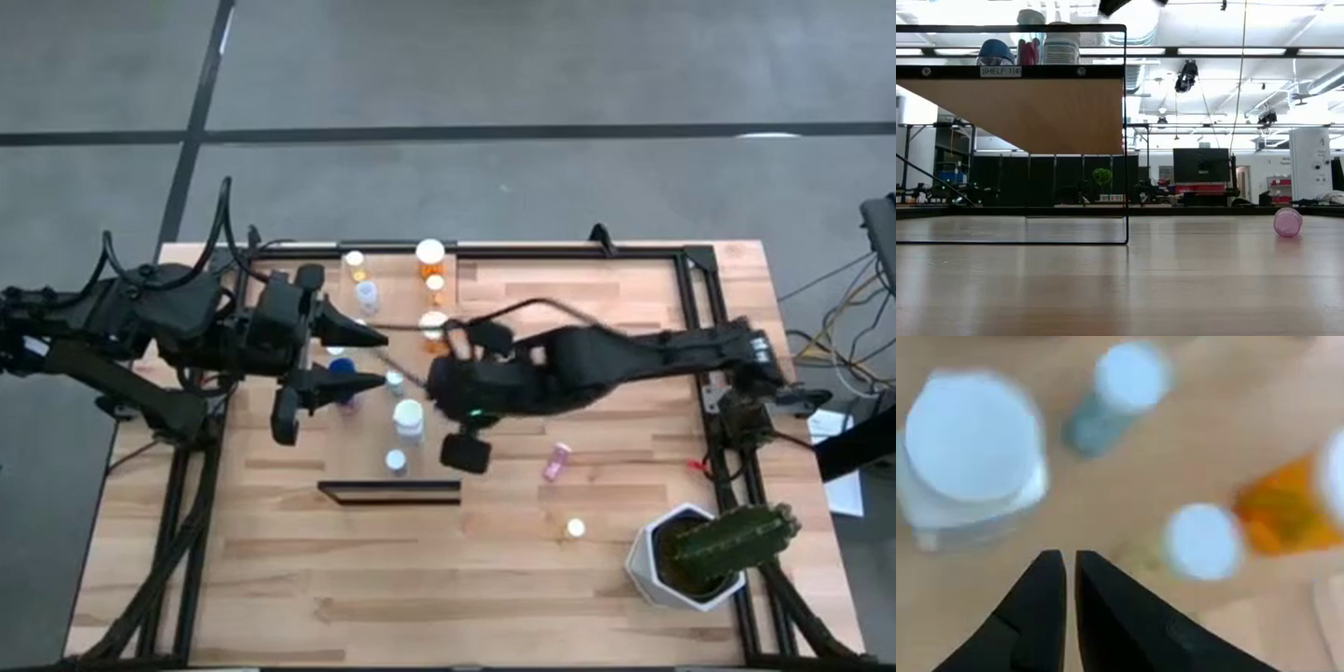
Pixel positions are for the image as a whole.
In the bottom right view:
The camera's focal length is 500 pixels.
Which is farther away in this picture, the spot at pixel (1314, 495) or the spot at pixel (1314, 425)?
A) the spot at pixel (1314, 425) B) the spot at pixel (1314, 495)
A) the spot at pixel (1314, 425)

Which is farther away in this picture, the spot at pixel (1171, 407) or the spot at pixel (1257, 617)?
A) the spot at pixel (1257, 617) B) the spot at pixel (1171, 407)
A) the spot at pixel (1257, 617)

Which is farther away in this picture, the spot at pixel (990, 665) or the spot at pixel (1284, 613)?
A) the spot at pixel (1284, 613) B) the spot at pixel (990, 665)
A) the spot at pixel (1284, 613)

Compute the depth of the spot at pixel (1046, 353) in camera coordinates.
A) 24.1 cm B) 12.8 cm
A) 24.1 cm

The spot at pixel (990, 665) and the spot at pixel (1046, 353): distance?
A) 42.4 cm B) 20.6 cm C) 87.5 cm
B) 20.6 cm

